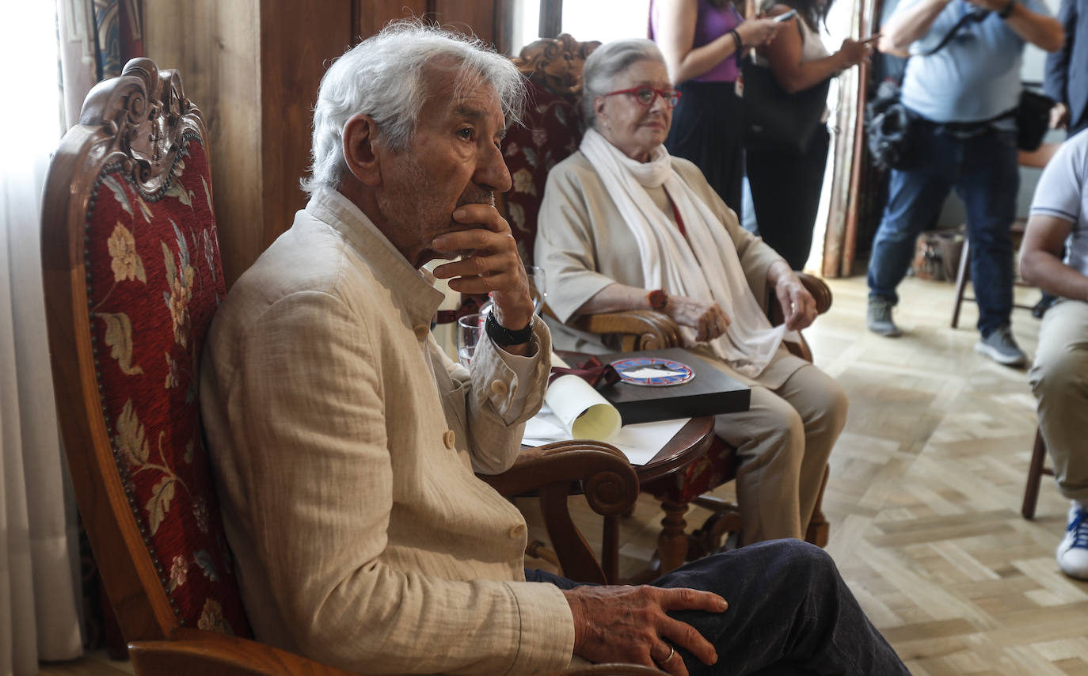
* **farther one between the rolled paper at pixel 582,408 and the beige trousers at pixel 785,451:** The beige trousers.
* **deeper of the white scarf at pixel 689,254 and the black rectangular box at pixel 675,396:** The white scarf.
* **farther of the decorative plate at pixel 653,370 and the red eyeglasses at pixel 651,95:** The red eyeglasses.
